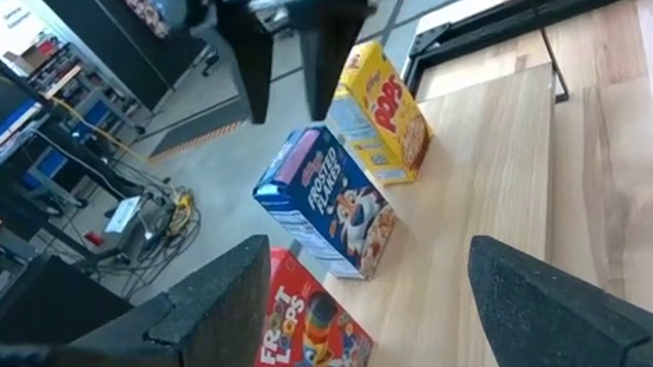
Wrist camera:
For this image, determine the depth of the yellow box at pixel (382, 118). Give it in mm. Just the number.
411
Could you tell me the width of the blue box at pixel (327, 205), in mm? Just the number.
83
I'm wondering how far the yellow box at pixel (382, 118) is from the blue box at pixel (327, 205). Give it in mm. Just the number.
107
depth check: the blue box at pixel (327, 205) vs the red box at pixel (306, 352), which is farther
blue box
